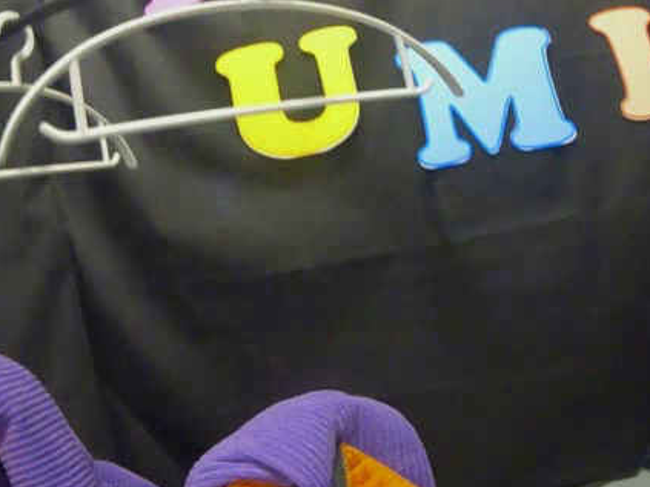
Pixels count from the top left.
Kindly provide the distance between point (349,218) and point (185,40). (in cm) Just the number. 59.4
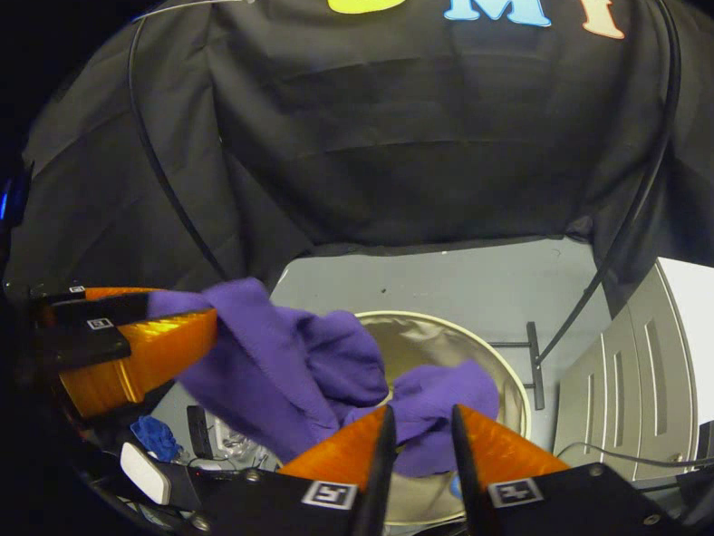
Kindly provide the distance between point (265,262) and point (349,76). (in cm) Just the number. 86.5
